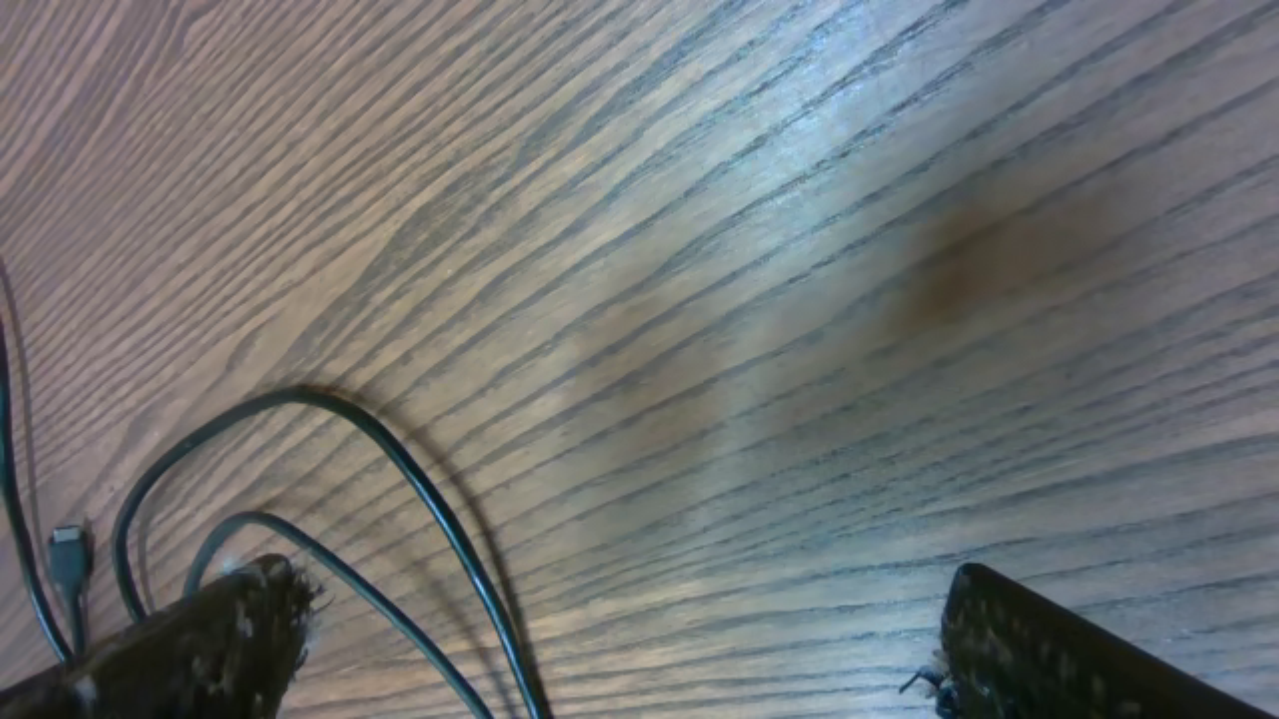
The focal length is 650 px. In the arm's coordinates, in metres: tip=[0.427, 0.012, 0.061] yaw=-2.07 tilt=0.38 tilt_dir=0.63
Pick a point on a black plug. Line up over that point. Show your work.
Black plug: pixel (68, 546)
Going straight down, the gripper lands at: (730, 431)
Offset right in the picture: about -0.284 m
Offset up in the picture: about -0.095 m
Picture right, in the arm's axes = (cos(yaw), sin(yaw)) = (cos(-2.07), sin(-2.07)) = (-0.479, -0.878)
Picture up, in the arm's axes = (-sin(yaw), cos(yaw)) = (0.878, -0.479)
Move = offset right * picture right + offset up * picture up = -0.284 * (-0.479, -0.878) + (-0.095) * (0.878, -0.479) = (0.053, 0.295) m
Goal = tip + move = (0.427, 0.012) + (0.053, 0.295) = (0.480, 0.307) m
Length of the move = sqrt(0.053^2 + 0.295^2) = 0.300 m
Lined up already (within 0.02 m)? 0.300 >= 0.02, so no
